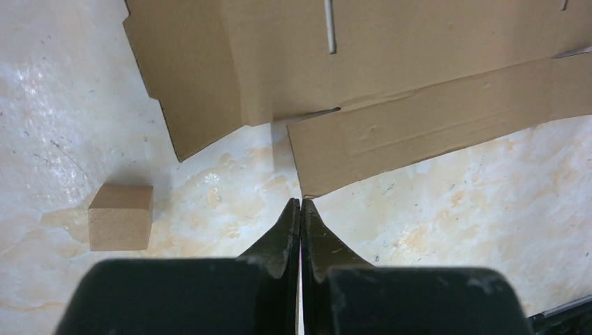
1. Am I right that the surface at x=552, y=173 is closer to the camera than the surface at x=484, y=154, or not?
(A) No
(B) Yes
(A) No
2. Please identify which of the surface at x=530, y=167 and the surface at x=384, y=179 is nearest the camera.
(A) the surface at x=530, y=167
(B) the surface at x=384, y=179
(B) the surface at x=384, y=179
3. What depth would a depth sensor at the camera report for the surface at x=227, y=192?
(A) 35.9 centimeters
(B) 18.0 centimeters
(B) 18.0 centimeters
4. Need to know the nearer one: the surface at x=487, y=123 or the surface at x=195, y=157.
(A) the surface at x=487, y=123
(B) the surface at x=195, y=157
(B) the surface at x=195, y=157
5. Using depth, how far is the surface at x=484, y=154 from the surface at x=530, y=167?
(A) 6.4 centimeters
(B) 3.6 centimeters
(A) 6.4 centimeters
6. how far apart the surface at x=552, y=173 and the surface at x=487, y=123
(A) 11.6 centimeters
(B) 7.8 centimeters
(A) 11.6 centimeters
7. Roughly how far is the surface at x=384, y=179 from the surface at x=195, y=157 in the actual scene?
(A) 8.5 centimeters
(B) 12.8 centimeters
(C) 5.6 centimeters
(B) 12.8 centimeters
